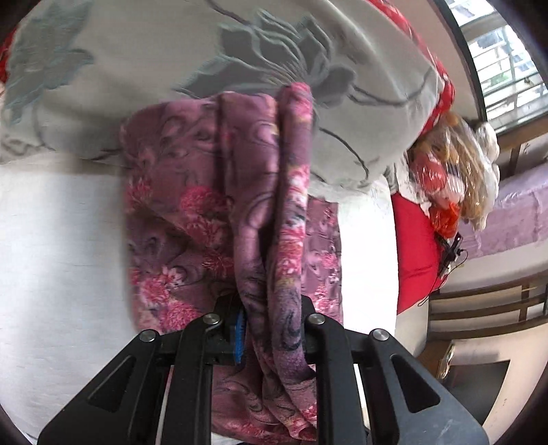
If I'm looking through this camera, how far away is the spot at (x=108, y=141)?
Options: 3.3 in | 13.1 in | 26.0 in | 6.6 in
6.6 in
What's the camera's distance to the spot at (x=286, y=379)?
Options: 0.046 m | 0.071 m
0.071 m
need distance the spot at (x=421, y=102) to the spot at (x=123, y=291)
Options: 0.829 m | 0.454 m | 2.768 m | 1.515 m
0.454 m
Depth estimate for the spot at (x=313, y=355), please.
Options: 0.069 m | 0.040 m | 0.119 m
0.069 m
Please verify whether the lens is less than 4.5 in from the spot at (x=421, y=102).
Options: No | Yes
No
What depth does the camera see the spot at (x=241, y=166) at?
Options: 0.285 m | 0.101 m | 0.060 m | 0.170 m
0.101 m
